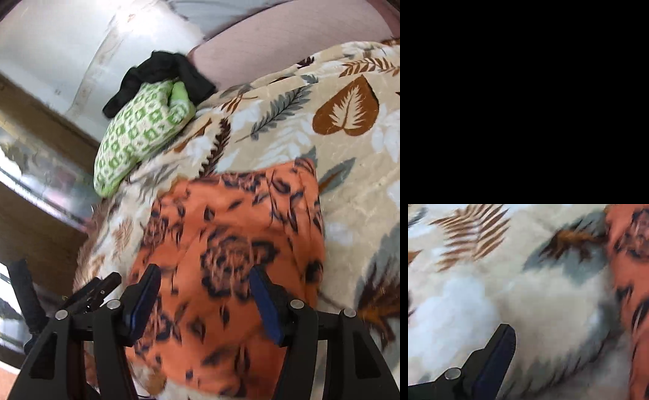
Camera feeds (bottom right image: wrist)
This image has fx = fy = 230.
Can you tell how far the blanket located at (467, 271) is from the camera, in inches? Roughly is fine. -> 10 inches
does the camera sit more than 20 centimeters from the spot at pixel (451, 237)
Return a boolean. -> True
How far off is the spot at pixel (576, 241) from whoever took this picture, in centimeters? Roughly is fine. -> 26 centimeters
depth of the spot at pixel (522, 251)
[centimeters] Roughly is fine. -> 27 centimeters
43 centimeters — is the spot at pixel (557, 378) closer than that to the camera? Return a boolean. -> True
